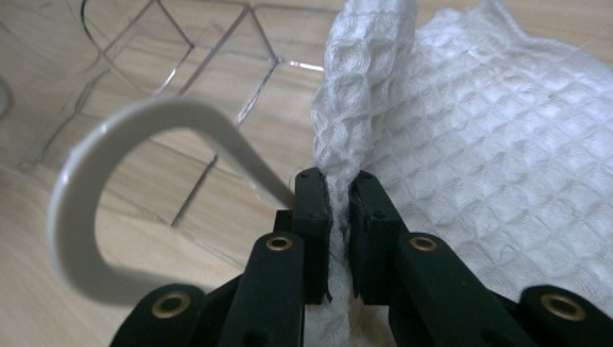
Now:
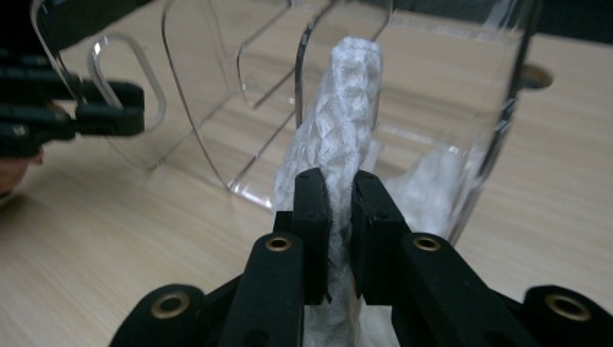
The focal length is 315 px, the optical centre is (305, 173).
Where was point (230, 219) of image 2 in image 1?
[96, 219]
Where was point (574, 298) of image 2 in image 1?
on the gripper
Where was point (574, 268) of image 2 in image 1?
[532, 271]
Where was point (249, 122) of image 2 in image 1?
[133, 83]
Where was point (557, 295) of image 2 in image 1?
on the gripper
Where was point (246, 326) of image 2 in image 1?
on the gripper
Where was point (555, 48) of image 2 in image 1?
out of view
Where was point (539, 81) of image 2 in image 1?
out of view
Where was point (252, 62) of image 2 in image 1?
out of view
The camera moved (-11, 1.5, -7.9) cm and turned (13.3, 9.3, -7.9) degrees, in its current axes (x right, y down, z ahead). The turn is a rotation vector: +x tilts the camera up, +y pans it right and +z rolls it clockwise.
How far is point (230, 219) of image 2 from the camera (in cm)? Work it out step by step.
Same point in image 1: (96, 219)
Lens distortion: small
With the camera's turn undone = (96, 219) rotated by (-13.3, -9.3, 7.9) degrees = (-14, 270)
Disparity in x = -14 - 230 = -244 px
Pixels from centre = -14 - 305 = -319 px
Depth = (focal length × move right - pixels from centre × move ahead) / disparity = (315 × (-11) - (-319) × (-7.9)) / (-244) = (-3465 - 2520.1) / (-244) = -5985.1 / (-244) = 24.5 cm
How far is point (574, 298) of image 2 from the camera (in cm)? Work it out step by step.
Same point in image 1: it moves with the camera, so can't triangulate
Estimated depth ≈ 5.6 cm
